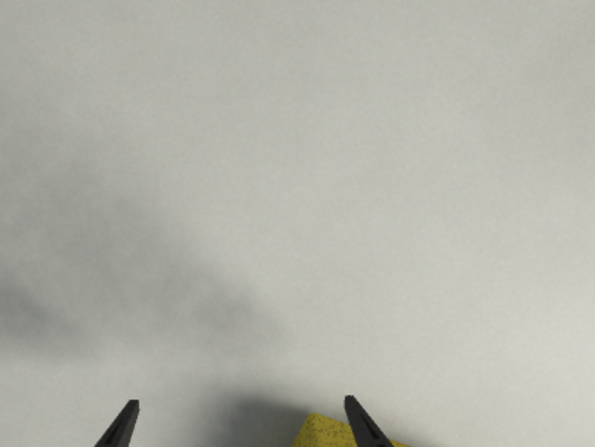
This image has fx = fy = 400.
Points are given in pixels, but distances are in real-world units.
<question>Straight-line distance, pixel <496, 369> to pixel <415, 341>?</question>
<answer>41 millimeters</answer>
<question>Does pixel <580, 407> sit beyond the 120 millimeters mark from the camera? Answer yes or no.</question>
<answer>Yes</answer>
<question>distance from camera to pixel <415, 341>?</question>
<answer>176 millimeters</answer>
<question>Now find how far pixel <391, 387> is from pixel <339, 376>.</question>
<answer>24 millimeters</answer>
